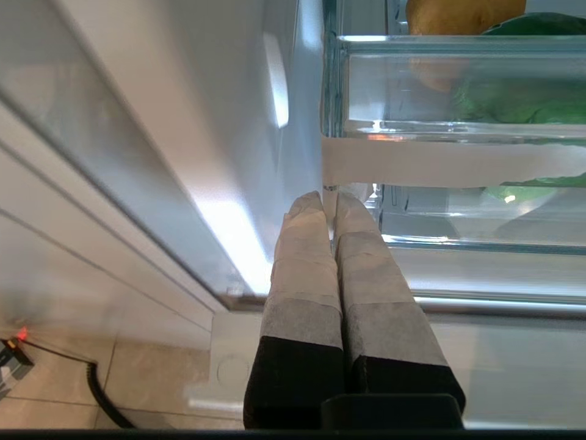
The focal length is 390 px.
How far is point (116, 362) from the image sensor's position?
3.120ft

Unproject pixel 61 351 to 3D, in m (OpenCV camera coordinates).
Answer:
(-0.537, 0.305, 0.918)

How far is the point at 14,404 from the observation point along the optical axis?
87.0cm

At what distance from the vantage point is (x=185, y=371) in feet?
3.036

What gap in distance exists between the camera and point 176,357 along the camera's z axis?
94.0 cm

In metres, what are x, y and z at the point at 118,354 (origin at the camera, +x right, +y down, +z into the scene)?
(-0.418, 0.321, 0.945)

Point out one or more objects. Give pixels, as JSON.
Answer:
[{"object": "potato", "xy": [461, 15]}, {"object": "fridge drawer", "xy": [452, 161]}, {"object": "bell pepper", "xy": [550, 98]}]

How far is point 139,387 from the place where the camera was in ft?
3.041

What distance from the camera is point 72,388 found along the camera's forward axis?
2.948 feet

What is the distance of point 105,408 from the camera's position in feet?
2.827

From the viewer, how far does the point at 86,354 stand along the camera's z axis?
0.929m
